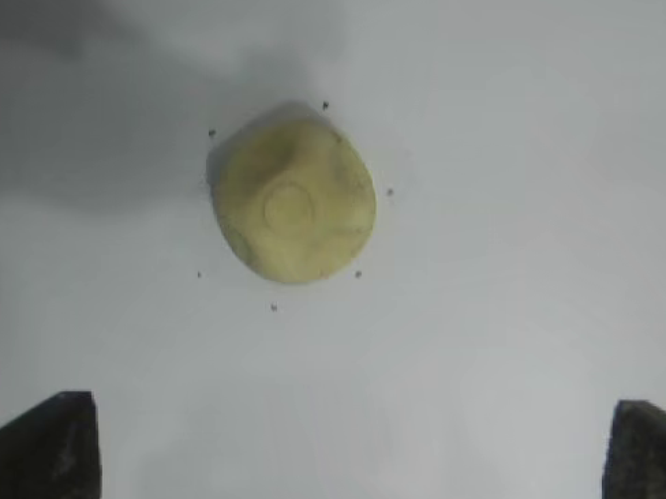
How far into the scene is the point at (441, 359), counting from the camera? It's about 29.6 centimeters away.
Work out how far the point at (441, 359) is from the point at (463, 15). I get 14.3 centimeters.
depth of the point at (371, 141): 29.2 centimeters.
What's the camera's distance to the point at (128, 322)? Estimated at 29.8 centimeters.
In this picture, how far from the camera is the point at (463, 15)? The camera is 29.0 centimeters from the point at (463, 15).
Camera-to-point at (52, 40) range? It's about 29.5 centimeters away.
